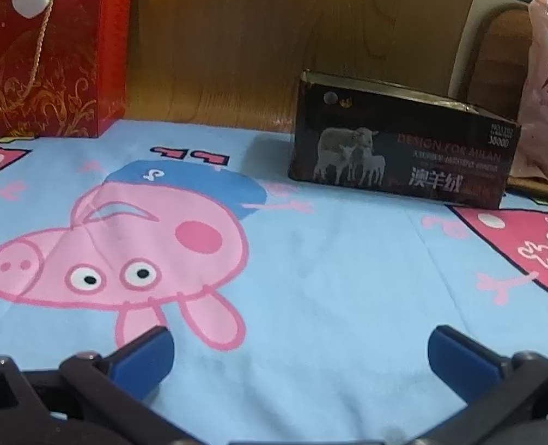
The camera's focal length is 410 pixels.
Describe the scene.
A light blue sheet with pink cartoon pig prints covers a flat surface, with a black box printed with sheep standing toward the back. A red bag with gold patterns is at the left, a pink item is at the right edge, and there is a brown wooden panel behind. Two dark gripper fingers with blue pads reach in from the bottom corners.
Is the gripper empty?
Yes, it's holding nothing.
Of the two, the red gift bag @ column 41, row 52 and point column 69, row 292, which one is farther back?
the red gift bag @ column 41, row 52
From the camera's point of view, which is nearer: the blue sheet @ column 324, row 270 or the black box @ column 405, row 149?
the blue sheet
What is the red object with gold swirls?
A red gift bag
